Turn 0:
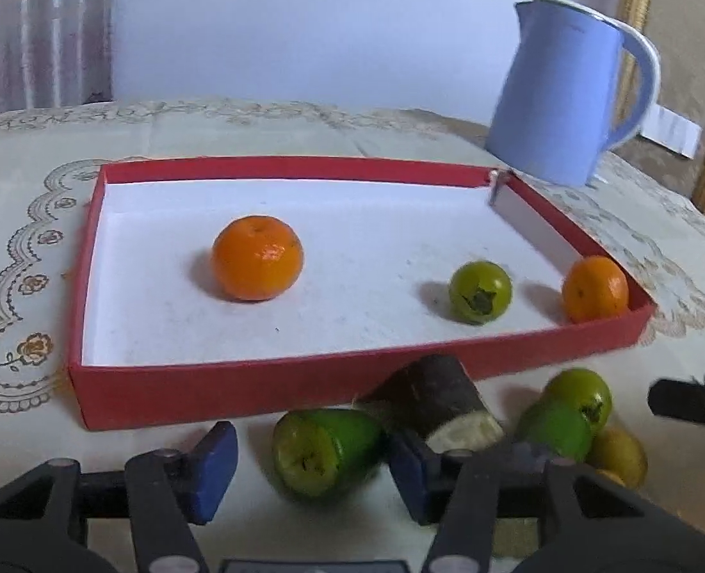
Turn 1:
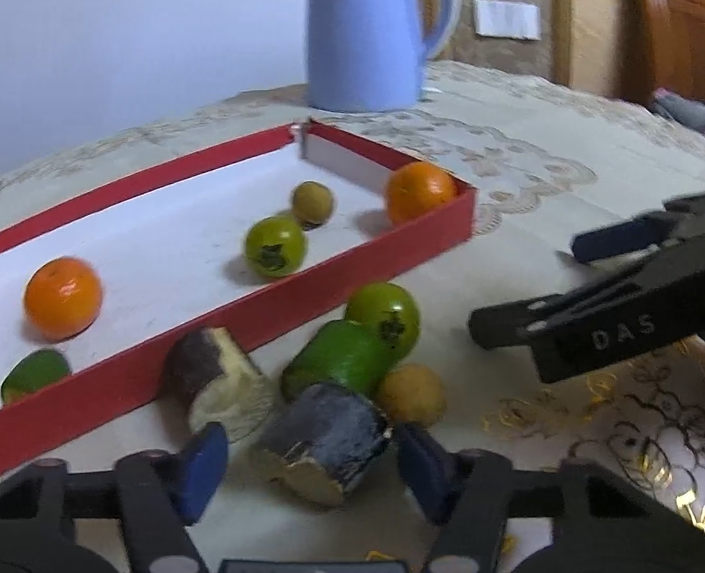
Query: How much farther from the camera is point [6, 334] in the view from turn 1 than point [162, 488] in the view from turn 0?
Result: 14 cm
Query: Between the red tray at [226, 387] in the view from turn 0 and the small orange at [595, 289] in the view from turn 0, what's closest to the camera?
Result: The red tray
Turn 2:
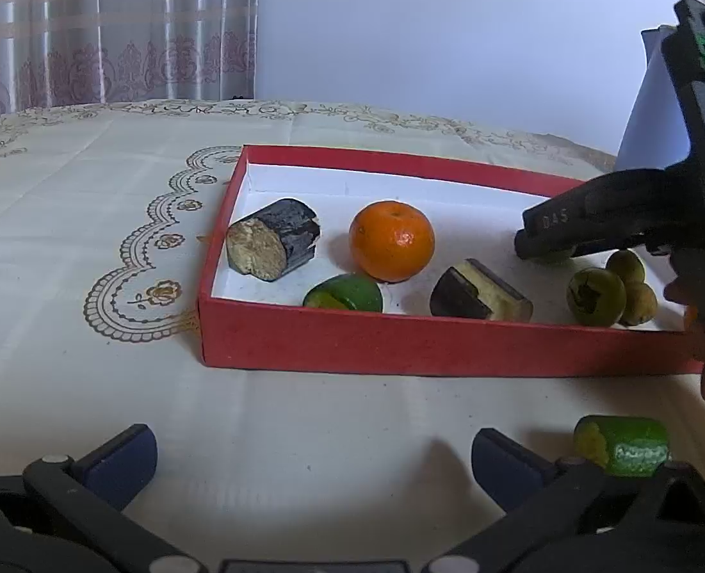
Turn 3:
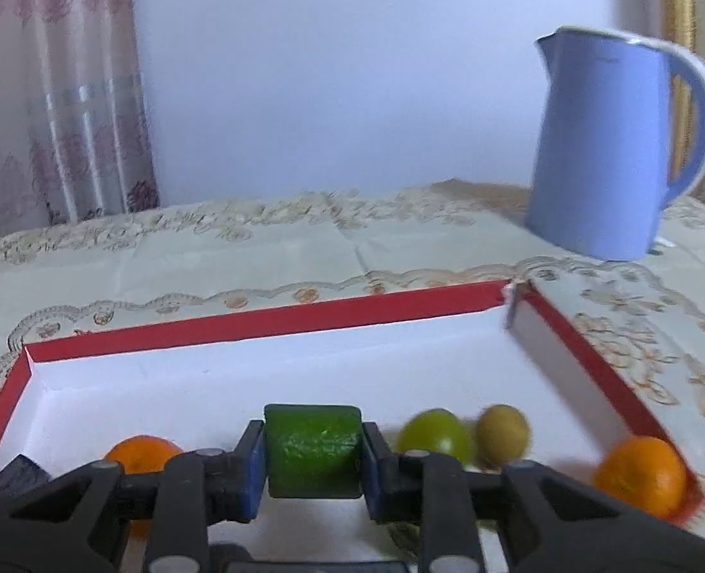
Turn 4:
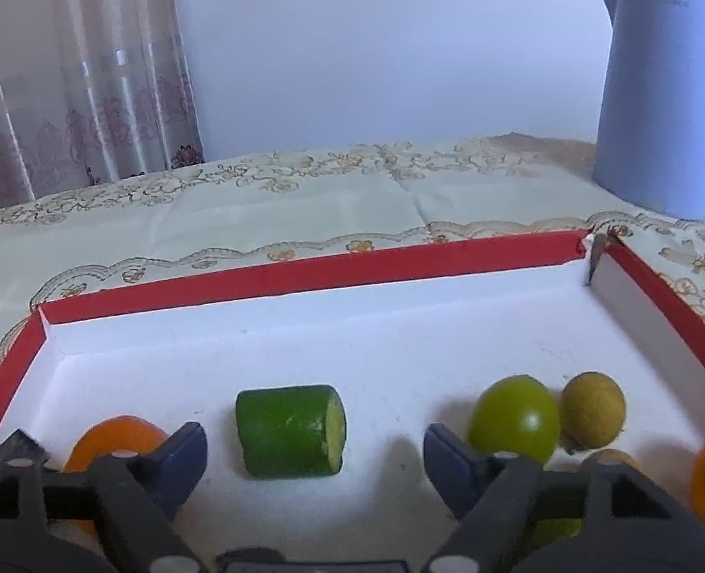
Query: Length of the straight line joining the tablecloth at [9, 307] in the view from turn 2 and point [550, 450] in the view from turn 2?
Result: About 25 cm
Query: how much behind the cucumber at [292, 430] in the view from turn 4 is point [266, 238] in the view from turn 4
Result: About 19 cm
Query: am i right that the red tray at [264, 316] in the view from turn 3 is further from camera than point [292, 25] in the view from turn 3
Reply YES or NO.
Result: NO
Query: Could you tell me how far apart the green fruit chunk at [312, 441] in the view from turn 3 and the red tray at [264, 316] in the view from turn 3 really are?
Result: About 14 cm
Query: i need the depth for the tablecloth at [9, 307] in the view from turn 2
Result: About 19 cm
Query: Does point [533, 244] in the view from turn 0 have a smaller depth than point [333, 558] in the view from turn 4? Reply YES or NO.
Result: NO
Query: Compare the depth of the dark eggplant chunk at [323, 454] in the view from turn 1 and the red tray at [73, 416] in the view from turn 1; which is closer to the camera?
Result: The dark eggplant chunk
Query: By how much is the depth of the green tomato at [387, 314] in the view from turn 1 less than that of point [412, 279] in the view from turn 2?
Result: 6 cm
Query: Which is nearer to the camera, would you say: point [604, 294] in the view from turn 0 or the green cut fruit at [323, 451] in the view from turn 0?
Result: The green cut fruit at [323, 451] in the view from turn 0
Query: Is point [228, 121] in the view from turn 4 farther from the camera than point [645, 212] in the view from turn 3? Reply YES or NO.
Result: YES
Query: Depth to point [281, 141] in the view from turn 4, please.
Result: About 113 cm
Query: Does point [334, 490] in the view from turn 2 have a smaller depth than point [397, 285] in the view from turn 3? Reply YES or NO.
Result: YES
